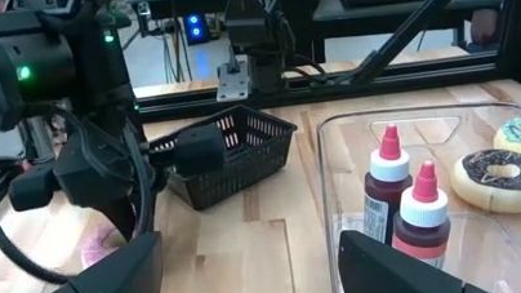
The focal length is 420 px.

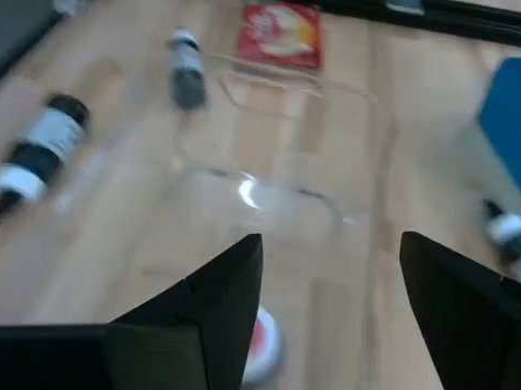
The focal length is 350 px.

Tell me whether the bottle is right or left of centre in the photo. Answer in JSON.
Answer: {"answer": "left"}
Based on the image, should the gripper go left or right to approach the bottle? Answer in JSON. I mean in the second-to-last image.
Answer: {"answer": "right"}
